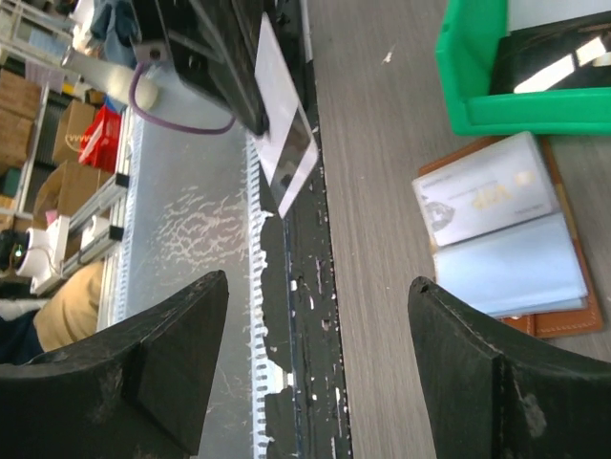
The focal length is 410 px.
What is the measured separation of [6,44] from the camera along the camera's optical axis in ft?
12.04

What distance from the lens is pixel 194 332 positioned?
0.373ft

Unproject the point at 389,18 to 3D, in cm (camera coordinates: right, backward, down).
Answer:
(9.0, -43.7, -22.5)

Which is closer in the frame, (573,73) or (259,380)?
(573,73)

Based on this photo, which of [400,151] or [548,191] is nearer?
[548,191]

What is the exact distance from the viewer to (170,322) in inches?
3.90

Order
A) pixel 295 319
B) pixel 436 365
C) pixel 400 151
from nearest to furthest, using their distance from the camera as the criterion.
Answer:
pixel 436 365, pixel 400 151, pixel 295 319

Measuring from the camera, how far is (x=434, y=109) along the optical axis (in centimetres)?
36.7

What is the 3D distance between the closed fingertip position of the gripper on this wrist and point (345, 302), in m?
0.25

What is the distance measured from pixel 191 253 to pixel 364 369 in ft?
1.12

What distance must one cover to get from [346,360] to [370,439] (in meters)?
0.07

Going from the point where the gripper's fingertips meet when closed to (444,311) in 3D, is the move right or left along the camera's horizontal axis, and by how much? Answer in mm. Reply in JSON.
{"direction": "right", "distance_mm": 32}

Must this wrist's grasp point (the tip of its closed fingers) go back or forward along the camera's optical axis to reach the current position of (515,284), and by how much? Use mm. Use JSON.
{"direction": "forward", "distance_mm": 115}

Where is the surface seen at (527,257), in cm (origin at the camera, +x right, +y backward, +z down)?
(14.7, -26.6, 1.9)

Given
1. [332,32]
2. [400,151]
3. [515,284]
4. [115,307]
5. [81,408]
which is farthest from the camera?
[115,307]

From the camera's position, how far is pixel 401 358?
1.086 ft

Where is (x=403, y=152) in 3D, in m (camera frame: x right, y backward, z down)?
(0.091, -0.380, -0.071)

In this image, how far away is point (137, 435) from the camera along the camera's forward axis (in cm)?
8.0

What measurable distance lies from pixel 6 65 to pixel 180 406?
4632 millimetres

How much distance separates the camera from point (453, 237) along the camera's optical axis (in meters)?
0.31

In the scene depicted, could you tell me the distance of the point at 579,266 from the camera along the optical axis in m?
0.24

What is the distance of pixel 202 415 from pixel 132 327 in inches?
1.71

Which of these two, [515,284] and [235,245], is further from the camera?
[235,245]

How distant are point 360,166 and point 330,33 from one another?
19.8 cm

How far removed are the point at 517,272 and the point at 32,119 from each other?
4266 millimetres

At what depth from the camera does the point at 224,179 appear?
1.926 feet

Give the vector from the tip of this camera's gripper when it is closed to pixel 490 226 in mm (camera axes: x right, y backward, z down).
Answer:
(129, -142, -22)
